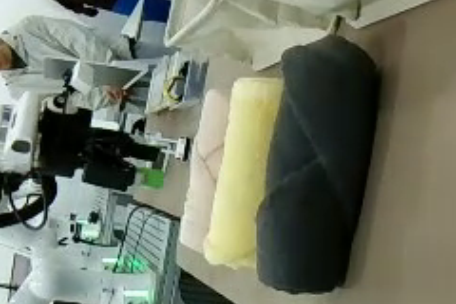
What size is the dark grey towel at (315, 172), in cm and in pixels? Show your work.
Actual span ≈ 21.5 cm
Edges: (297, 291), (337, 38)
Span in pixels = √((337 − 297)² + (291 − 38)²) = 256 px
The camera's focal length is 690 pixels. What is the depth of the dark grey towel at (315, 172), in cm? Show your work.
Depth = focal length × actual span / span in pixels = 690 × 21.5 / 256 = 57.9 cm
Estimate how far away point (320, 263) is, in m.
0.575
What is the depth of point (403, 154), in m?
0.540
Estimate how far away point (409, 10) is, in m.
0.566
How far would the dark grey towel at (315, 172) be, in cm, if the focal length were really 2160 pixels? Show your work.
Depth = focal length × actual span / span in pixels = 2160 × 21.5 / 256 = 181.4 cm
